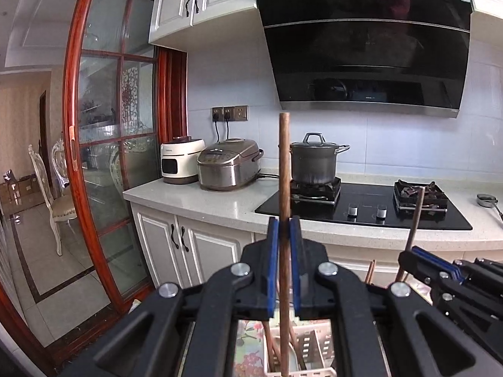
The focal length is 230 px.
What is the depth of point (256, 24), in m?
1.014
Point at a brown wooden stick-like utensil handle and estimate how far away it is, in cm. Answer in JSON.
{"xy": [284, 118], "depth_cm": 13.5}
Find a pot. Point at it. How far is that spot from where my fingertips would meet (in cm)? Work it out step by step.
Where the fingertips would meet: pixel (283, 227), depth ≈ 13.1 cm
Pot: pixel (313, 159), depth ≈ 89.4 cm
Forward = object depth − fingertip depth = 89.4 − 13.1 = 76.3 cm
Right of the fingertips ≈ 11.5 cm
Down from the fingertips ≈ -6.4 cm
Straight-line distance = √(forward² + right² + down²) = √(76.3² + 11.5² + (-6.4)²) = 77.4 cm
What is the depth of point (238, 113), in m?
1.363
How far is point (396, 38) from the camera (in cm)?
76.5
